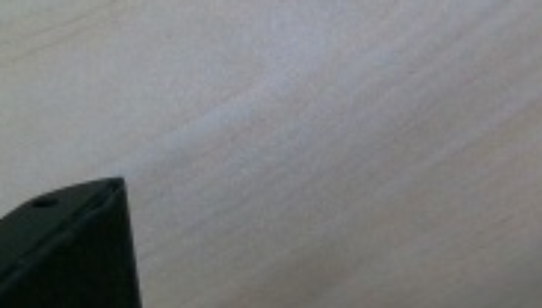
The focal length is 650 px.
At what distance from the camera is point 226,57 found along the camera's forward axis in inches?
5.34

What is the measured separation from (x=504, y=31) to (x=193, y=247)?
0.074 meters

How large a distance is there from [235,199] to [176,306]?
24 mm

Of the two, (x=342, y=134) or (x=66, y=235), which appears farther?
(x=342, y=134)

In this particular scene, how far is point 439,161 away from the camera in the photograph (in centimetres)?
12.1

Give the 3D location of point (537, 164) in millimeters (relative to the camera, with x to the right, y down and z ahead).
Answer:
(50, 2, 115)

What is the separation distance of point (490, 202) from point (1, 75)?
0.104 m

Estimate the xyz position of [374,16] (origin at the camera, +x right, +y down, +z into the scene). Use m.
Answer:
(0.021, -0.027, 0.128)

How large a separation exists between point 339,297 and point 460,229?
0.088ft

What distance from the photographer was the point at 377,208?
0.123 metres

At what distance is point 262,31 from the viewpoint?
0.441ft

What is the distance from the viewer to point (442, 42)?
124 millimetres

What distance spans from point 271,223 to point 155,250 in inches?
0.95

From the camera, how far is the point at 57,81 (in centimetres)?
14.5

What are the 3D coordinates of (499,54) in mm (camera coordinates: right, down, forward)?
(44, -19, 120)

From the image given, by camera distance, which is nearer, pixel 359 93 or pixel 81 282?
pixel 81 282

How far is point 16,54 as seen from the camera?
14.9 cm

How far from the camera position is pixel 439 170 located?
12.0 cm

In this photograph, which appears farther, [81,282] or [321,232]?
[321,232]

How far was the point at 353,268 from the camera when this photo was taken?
12.2cm
